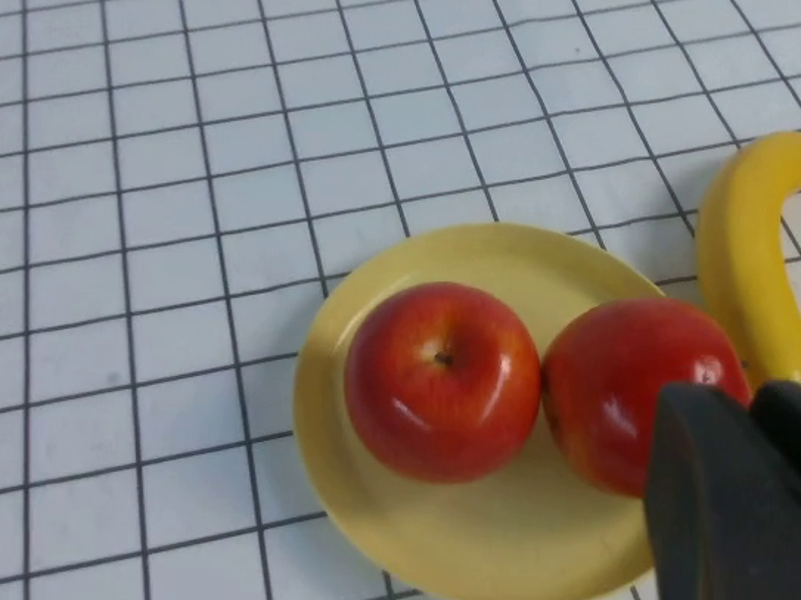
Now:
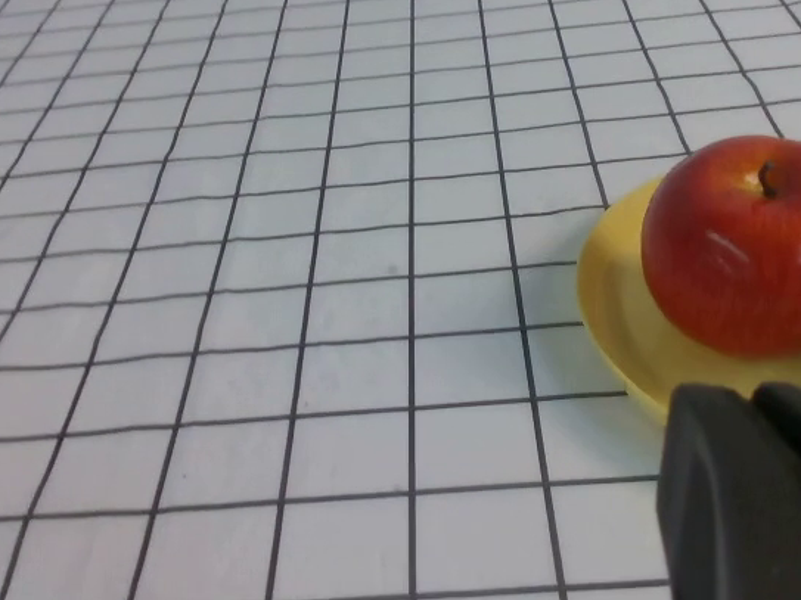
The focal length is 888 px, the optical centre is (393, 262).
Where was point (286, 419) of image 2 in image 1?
[20, 580]
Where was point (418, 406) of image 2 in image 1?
[151, 548]
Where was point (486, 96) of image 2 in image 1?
[194, 124]
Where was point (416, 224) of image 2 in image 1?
[134, 313]
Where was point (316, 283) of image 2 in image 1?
[33, 403]
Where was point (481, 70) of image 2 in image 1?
[186, 83]
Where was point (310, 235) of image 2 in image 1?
[20, 335]
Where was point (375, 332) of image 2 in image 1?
[101, 461]
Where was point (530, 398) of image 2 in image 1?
[257, 527]
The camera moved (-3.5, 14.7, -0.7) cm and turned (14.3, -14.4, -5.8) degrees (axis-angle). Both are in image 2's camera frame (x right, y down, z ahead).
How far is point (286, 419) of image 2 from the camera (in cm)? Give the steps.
Match in image 1: (20, 580)
Lens distortion: small
Without the rotation = (20, 580) rotated by (-14.3, 14.4, 5.8) degrees = (192, 790)
Disparity in y = 790 − 419 = 371 px
Pixels from centre = 790 − 262 = 528 px
Depth = (focal length × move down − pixels from centre × move ahead) / disparity = (888 × 14.7 − 528 × (-0.7)) / 371 = (13053.6 − (-369.6)) / 371 = 13423.2 / 371 = 36.2 cm
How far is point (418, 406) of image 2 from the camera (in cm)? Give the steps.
Match in image 1: (151, 548)
Lens distortion: small
Without the rotation = (151, 548) rotated by (-14.3, 14.4, 5.8) degrees = (325, 784)
Disparity in y = 784 − 406 = 378 px
Pixels from centre = 784 − 262 = 522 px
Depth = (focal length × move down − pixels from centre × move ahead) / disparity = (888 × 14.7 − 522 × (-0.7)) / 378 = (13053.6 − (-365.4)) / 378 = 13419 / 378 = 35.5 cm
